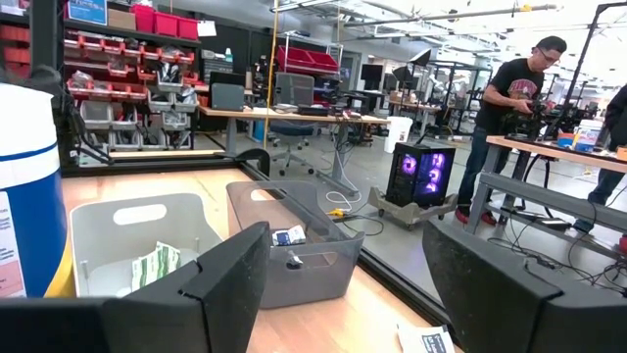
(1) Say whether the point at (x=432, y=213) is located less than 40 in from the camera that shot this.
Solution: nope
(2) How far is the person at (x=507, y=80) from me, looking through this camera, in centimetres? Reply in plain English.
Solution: Measured from the camera, the person at (x=507, y=80) is 224.9 cm away.
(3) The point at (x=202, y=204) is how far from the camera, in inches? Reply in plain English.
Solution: Looking through the camera, the point at (x=202, y=204) is about 16.5 in away.
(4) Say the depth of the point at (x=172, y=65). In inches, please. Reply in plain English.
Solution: Seen from the camera, the point at (x=172, y=65) lies at a depth of 84.1 in.
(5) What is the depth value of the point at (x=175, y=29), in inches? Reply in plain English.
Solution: The point at (x=175, y=29) has a depth from the camera of 80.6 in.
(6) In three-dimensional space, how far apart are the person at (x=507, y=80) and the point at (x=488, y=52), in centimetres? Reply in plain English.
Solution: The person at (x=507, y=80) and the point at (x=488, y=52) are 283.4 cm apart.
